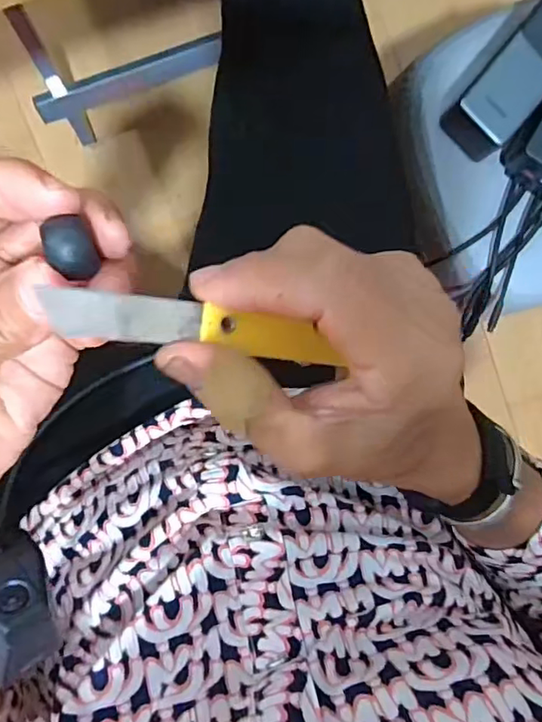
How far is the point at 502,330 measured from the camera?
0.798 m

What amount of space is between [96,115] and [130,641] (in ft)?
2.260

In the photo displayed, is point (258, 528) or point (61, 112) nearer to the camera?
point (258, 528)

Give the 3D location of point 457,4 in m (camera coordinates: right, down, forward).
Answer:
(0.250, -0.471, 0.756)

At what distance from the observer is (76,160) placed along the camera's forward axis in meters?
0.789

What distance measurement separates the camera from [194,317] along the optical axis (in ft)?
0.554

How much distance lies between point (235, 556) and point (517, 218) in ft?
1.299

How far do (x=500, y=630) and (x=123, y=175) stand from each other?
2.435ft

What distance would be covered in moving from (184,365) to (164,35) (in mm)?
796

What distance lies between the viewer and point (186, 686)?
25.9cm

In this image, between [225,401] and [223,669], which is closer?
[225,401]

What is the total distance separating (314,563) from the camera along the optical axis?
0.297 metres

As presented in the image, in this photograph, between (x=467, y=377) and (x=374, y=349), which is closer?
(x=374, y=349)

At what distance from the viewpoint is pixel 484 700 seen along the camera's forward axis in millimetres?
208

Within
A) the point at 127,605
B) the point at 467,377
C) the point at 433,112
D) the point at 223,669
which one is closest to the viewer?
the point at 223,669

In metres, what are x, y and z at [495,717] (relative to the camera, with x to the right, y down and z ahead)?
(0.088, 0.140, 0.202)

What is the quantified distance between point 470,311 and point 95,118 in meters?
0.555

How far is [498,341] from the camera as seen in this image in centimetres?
79.6

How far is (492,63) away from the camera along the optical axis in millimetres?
463

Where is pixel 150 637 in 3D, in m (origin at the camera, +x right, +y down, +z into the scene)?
(-0.061, 0.142, 0.279)

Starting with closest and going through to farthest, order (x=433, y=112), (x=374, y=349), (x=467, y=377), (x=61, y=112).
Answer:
(x=374, y=349) → (x=433, y=112) → (x=61, y=112) → (x=467, y=377)

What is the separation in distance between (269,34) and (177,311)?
13.23 inches

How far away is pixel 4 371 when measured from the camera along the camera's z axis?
0.201 metres
